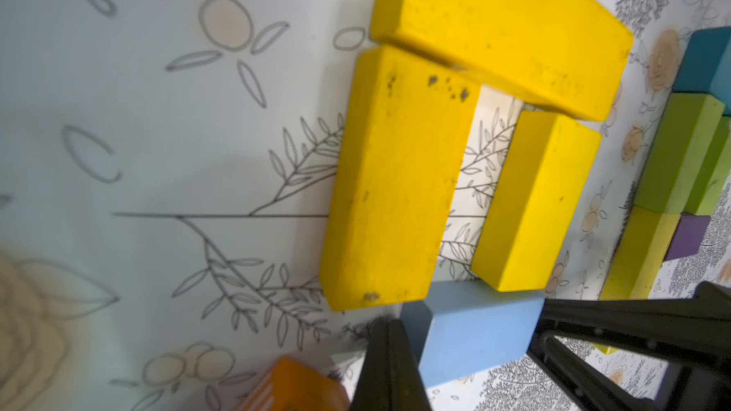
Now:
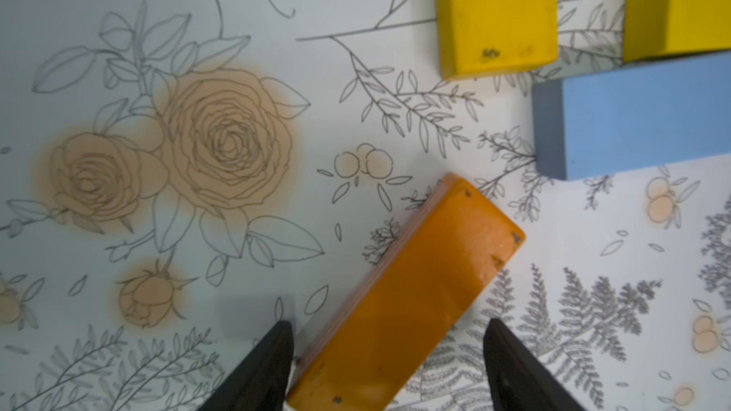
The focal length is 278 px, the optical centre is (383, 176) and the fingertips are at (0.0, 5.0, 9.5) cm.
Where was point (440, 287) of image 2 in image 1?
out of view
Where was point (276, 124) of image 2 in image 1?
[40, 326]
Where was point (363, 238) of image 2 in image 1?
out of view
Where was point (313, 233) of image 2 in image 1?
out of view
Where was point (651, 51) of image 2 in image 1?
[491, 283]
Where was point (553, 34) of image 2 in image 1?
[429, 278]
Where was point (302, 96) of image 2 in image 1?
[106, 288]
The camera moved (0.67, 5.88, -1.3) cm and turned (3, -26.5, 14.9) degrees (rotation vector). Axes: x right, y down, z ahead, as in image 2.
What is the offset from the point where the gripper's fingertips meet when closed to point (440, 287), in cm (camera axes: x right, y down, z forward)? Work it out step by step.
Match in image 1: out of view, so can't triangulate
Depth ~ 8.4 cm
Right of the camera ~ 1.7 cm
Down from the camera ~ 3.2 cm
From the fingertips = (right, down, depth) - fingertips = (1.7, 3.2, 8.4) - (0.0, 5.0, 9.5) = (1.7, -1.8, -1.1) cm
Would the fingertips close on that exact spot? no
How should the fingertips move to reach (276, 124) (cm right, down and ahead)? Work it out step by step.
Match in image 1: (40, 326)
Lens distortion: small
With the camera's turn undone = (40, 326) rotated by (-3, 26.5, -14.9) degrees = (284, 345)
Disparity in y = 345 - 124 = 221 px
Pixels from centre = 345 - 176 = 169 px
Depth = (focal length * move down - pixels from centre * move ahead) / disparity = (278 * 5.88 - 169 * (-1.3)) / 221 = (1634.64 - (-219.7)) / 221 = 1854.34 / 221 = 8.4 cm
Right of the camera = (x - centre x) * depth / focal length = (276 - 383) * 8.4 / 278 = -3.2 cm
Down from the camera = (y - centre y) * depth / focal length = (124 - 176) * 8.4 / 278 = -1.6 cm
From the fingertips = (right, down, depth) - fingertips = (-3.2, -1.6, 8.4) - (0.0, 5.0, 9.5) = (-3.2, -6.6, -1.1) cm
Would the fingertips close on that exact spot? no
